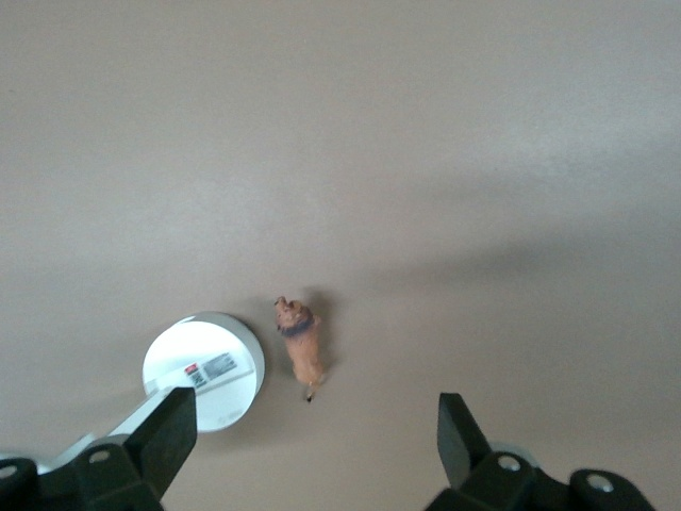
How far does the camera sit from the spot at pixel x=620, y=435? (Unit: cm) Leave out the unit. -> 44.5
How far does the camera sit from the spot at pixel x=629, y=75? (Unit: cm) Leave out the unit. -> 39.6
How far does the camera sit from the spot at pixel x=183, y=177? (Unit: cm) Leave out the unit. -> 42.4
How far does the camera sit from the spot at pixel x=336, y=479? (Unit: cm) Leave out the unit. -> 46.4
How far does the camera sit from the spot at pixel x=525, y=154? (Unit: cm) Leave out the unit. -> 41.0
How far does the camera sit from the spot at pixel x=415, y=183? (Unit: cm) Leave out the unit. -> 41.7
